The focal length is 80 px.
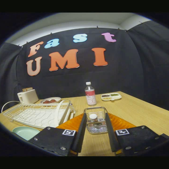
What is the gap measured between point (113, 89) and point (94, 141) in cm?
72.6

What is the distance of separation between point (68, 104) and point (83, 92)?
18.73 inches

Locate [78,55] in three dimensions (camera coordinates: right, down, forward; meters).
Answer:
(-0.077, -0.369, 0.784)

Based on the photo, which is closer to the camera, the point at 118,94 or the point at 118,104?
the point at 118,104

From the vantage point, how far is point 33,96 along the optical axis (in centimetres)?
65.7

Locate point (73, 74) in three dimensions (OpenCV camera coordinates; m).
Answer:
(-0.115, -0.122, 0.809)

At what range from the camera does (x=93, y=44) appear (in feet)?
2.51

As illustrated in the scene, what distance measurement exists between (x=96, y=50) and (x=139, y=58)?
55.1 cm

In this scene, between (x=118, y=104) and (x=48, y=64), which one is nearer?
(x=118, y=104)

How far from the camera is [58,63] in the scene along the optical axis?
0.80 metres

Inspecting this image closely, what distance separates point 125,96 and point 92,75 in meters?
0.41

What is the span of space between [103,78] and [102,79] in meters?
0.02

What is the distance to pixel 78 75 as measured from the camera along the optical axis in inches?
31.84

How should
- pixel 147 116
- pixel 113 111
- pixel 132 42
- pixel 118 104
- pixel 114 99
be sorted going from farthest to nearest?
1. pixel 132 42
2. pixel 114 99
3. pixel 118 104
4. pixel 113 111
5. pixel 147 116

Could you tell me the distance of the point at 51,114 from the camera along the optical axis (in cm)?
39.3

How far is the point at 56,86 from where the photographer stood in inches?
32.77

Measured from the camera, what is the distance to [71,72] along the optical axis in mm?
808

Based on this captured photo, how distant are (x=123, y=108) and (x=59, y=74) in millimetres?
723

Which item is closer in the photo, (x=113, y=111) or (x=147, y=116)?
(x=147, y=116)

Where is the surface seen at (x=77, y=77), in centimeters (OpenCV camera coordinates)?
(-7.2, -8.1, 81.1)

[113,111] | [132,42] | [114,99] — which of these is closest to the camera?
[113,111]

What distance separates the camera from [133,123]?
20.4 centimetres

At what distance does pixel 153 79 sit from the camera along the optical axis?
23.98 inches
